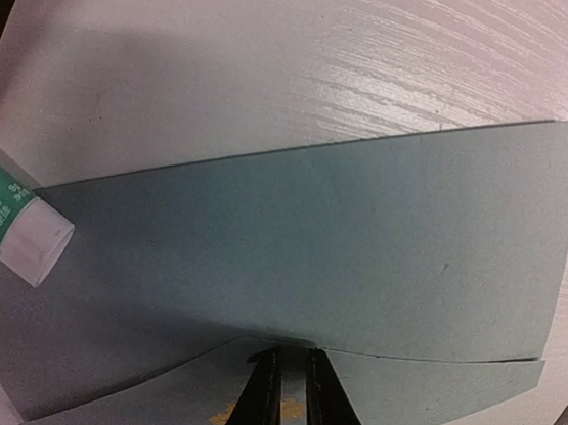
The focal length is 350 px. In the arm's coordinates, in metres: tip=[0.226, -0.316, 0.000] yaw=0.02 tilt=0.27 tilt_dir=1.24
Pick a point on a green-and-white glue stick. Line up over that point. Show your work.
Green-and-white glue stick: at (22, 229)
Where the gripper would land: (294, 365)
Offset right in the image ≈ -0.064 m
Offset up in the image ≈ 0.048 m
Image right, in the arm's axes = (cos(yaw), sin(yaw)) = (cos(0.02), sin(0.02)) = (1.000, 0.020)
Image up, in the arm's axes = (-sin(yaw), cos(yaw)) = (-0.020, 1.000)
Move = offset right · image right + offset up · image up = -0.064 · (1.000, 0.020) + 0.048 · (-0.020, 1.000) = (-0.065, 0.047) m
New position = tip + move = (0.226, -0.316) + (-0.065, 0.047) = (0.161, -0.269) m
Length of the move = √((-0.065)² + 0.047²) = 0.080 m
Lined up already (within 0.02 m)? 0.080 ≥ 0.02, so no
